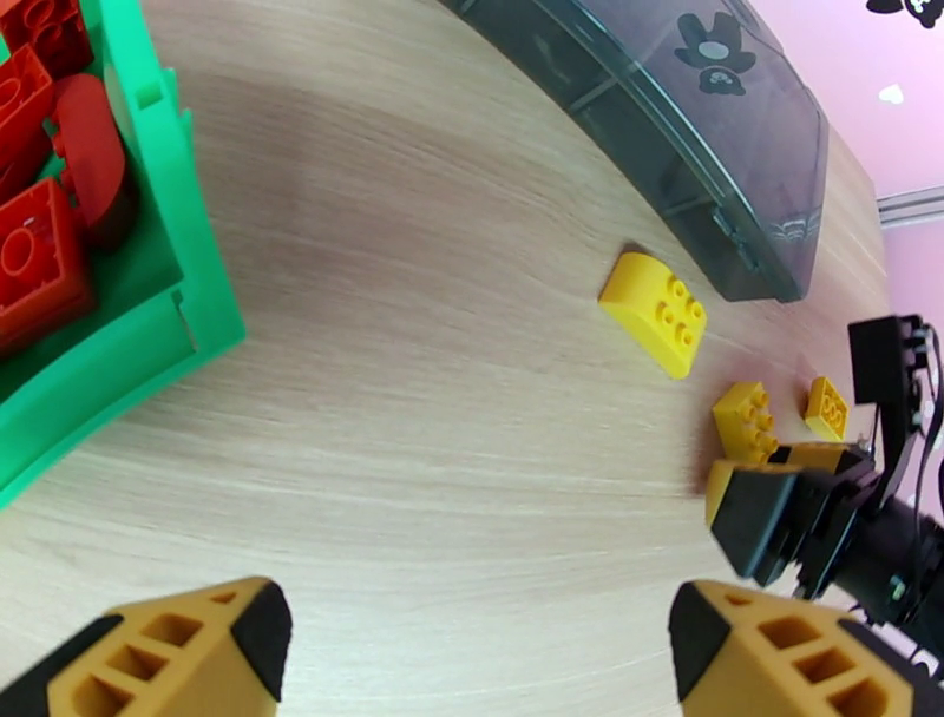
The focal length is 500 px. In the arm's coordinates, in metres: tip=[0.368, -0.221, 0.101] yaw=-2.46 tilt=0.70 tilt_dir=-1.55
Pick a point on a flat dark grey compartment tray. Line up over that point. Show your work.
Flat dark grey compartment tray: pixel (660, 130)
Spot straight below the gripper: (365, 512)
Error right in the picture ~ 0.111 m
Error up in the picture ~ 0.157 m
Picture right, in the arm's axes = (cos(yaw), sin(yaw)) = (cos(-2.46), sin(-2.46)) = (-0.777, -0.630)
Picture up, in the arm's axes = (-sin(yaw), cos(yaw)) = (0.630, -0.777)
Move = error right * picture right + error up * picture up = 0.111 * (-0.777, -0.630) + 0.157 * (0.630, -0.777) = (0.013, -0.192) m
New position = tip + move = (0.368, -0.221) + (0.013, -0.192) = (0.381, -0.413) m
Distance to move = sqrt(0.013**2 + (-0.192)**2) = 0.192 m
Already lined up (within 0.02 m)? 0.192 >= 0.02, so no
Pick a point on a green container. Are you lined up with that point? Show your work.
Green container: pixel (176, 236)
Spot straight below the gripper: (365, 512)
Error right in the picture ~ -0.063 m
Error up in the picture ~ 0.078 m
Picture right, in the arm's axes = (cos(yaw), sin(yaw)) = (cos(-2.46), sin(-2.46)) = (-0.777, -0.630)
Picture up, in the arm's axes = (-sin(yaw), cos(yaw)) = (0.630, -0.777)
Move = error right * picture right + error up * picture up = -0.063 * (-0.777, -0.630) + 0.078 * (0.630, -0.777) = (0.098, -0.021) m
New position = tip + move = (0.368, -0.221) + (0.098, -0.021) = (0.466, -0.242) m
Distance to move = sqrt(0.098**2 + (-0.021)**2) = 0.100 m
Lined up (within 0.02 m)? 0.100 >= 0.02, so no
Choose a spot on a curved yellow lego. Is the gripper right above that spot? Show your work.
Curved yellow lego: pixel (651, 311)
Spot straight below the gripper: (365, 512)
Error right in the picture ~ 0.123 m
Error up in the picture ~ 0.080 m
Picture right, in the arm's axes = (cos(yaw), sin(yaw)) = (cos(-2.46), sin(-2.46)) = (-0.777, -0.630)
Picture up, in the arm's axes = (-sin(yaw), cos(yaw)) = (0.630, -0.777)
Move = error right * picture right + error up * picture up = 0.123 * (-0.777, -0.630) + 0.080 * (0.630, -0.777) = (-0.045, -0.140) m
New position = tip + move = (0.368, -0.221) + (-0.045, -0.140) = (0.323, -0.361) m
Distance to move = sqrt((-0.045)**2 + (-0.140)**2) = 0.147 m
Lined up (within 0.02 m)? 0.147 >= 0.02, so no
